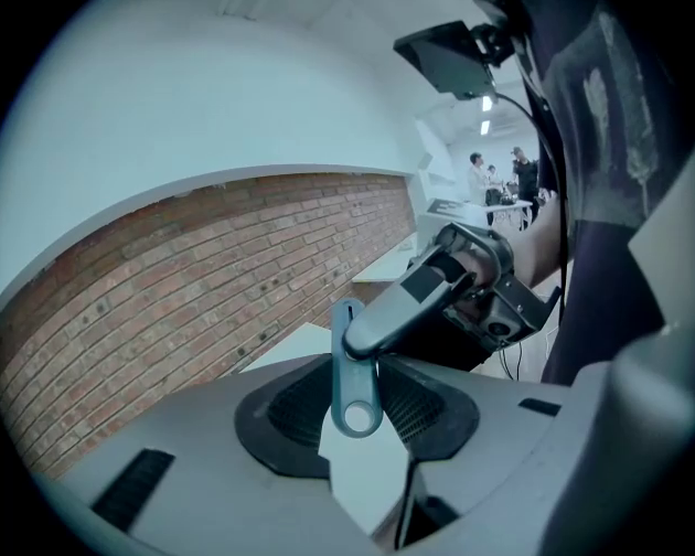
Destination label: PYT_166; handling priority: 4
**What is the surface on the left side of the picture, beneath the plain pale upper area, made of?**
Reddish-brown bricks

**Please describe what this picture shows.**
A wide-angle view from a gripper shows a pale tool held between dark jaws, with another hand-held gripper device touching it, a brick wall to the left and people in the background.

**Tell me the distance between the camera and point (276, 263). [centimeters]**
Approximately 69.3 cm

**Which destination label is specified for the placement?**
PYT_166

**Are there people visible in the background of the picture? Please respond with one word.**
Yes

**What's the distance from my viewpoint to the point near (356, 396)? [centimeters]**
Approximately 9.2 cm

